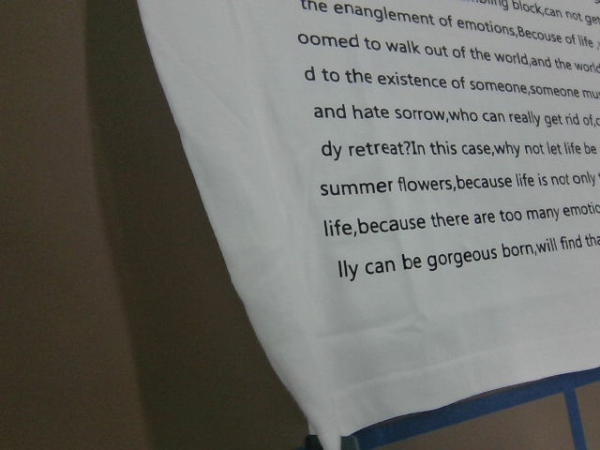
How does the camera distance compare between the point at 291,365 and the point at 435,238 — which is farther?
the point at 435,238

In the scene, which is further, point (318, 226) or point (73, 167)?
point (318, 226)

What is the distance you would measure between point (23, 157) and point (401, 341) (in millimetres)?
201

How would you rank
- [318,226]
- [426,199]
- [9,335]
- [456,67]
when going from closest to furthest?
[9,335] → [318,226] → [426,199] → [456,67]

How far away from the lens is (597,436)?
0.271 meters

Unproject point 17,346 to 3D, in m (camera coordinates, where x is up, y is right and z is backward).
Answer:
(-0.049, -0.116, -0.178)

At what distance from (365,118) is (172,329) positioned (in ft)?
0.497

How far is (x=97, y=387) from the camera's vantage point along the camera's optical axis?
0.606 ft

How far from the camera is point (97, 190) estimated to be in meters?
0.199

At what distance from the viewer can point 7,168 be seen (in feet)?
0.618

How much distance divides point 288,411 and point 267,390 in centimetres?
1.4

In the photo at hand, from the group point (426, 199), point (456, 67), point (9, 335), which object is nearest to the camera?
point (9, 335)

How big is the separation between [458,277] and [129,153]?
0.186 m

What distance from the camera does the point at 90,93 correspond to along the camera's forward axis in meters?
0.206

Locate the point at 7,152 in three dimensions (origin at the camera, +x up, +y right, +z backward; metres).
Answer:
(0.033, -0.128, -0.189)

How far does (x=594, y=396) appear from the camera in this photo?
0.899ft

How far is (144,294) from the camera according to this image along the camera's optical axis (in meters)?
0.198

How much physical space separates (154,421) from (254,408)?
0.147ft

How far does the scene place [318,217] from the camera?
227mm

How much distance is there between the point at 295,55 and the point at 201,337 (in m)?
0.156

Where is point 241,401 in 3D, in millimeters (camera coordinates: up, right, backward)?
(-81, -28, -203)

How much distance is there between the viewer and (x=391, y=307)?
0.230m

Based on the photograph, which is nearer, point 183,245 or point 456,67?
point 183,245
